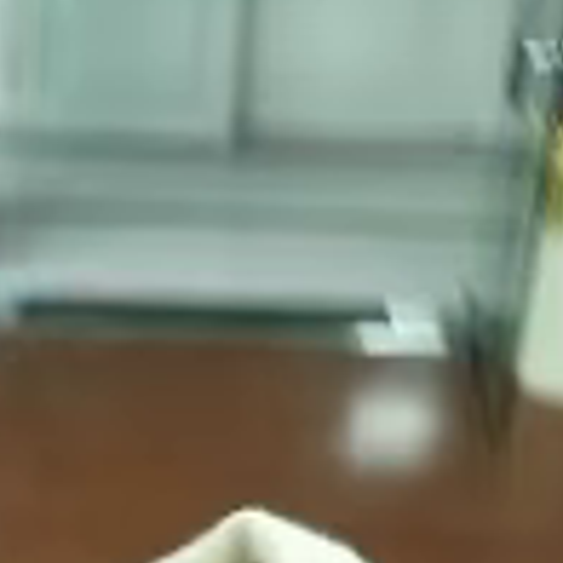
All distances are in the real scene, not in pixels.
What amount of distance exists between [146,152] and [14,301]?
7.85 inches

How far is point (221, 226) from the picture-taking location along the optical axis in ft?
4.058

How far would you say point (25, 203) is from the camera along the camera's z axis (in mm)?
1237

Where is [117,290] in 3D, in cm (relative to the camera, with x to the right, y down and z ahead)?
(-15.7, 0.8, 126.4)

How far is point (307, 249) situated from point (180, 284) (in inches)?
5.00

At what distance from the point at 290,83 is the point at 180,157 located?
0.124 metres

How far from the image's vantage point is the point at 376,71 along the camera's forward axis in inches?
45.70

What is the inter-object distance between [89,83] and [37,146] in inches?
3.11

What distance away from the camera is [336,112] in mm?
1181

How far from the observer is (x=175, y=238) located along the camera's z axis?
1.244 meters

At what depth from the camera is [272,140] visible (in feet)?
3.932

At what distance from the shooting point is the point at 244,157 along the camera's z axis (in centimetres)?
120.8

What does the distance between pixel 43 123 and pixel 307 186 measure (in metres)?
0.247

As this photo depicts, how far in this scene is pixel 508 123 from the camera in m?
1.172

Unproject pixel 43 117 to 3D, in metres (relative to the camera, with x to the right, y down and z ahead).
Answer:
(-0.216, -0.148, 1.201)

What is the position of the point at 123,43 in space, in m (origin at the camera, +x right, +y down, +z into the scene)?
(-0.139, -0.209, 1.168)

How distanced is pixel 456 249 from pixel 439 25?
8.27 inches

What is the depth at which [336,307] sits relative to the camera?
1.257m
